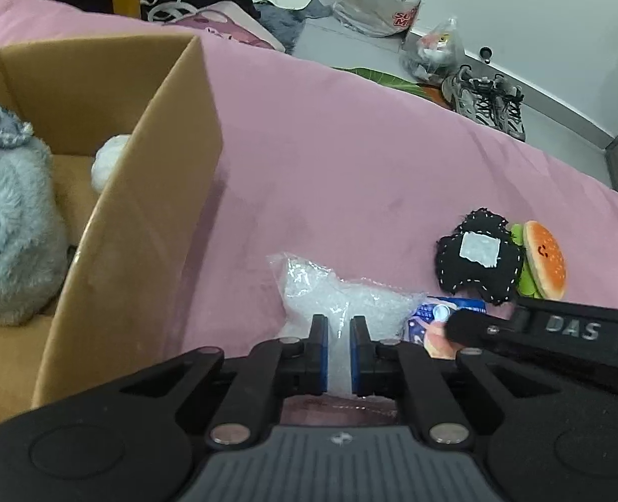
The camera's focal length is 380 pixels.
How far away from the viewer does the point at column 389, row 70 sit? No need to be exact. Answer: 102 centimeters.
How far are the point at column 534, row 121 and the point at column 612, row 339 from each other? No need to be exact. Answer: 129 centimeters.
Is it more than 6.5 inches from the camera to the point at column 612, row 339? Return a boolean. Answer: False
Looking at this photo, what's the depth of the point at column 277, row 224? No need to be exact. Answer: 22 centimeters.
